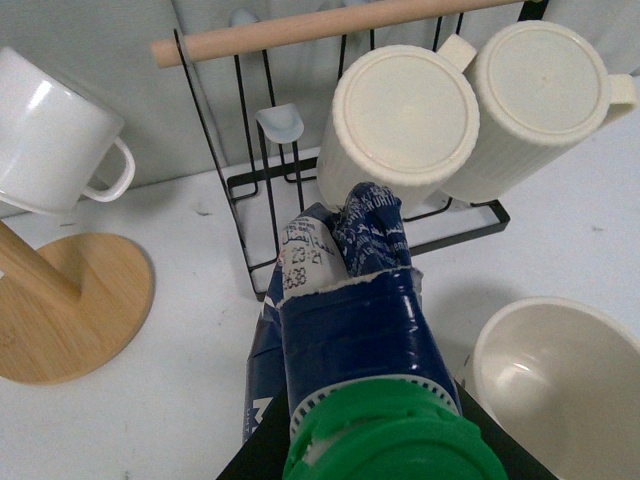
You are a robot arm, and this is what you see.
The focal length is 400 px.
Question: Camera distance of the spot at pixel (143, 326) (inches)?
Answer: Roughly 11.9 inches from the viewpoint.

Question: Give the pixel coordinates of any cup.
Answer: (560, 370)

Question: Please tell me the depth of the small white mug at (54, 135) as seen from the camera. Answer in inches.
Answer: The camera is 8.2 inches from the small white mug at (54, 135).

Question: Determine whether the spot at pixel (623, 256) or the spot at pixel (288, 426) is closer to the camera.
Answer: The spot at pixel (288, 426) is in front.

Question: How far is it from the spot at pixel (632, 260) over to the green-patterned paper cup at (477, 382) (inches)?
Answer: The camera can't see the green-patterned paper cup from here.

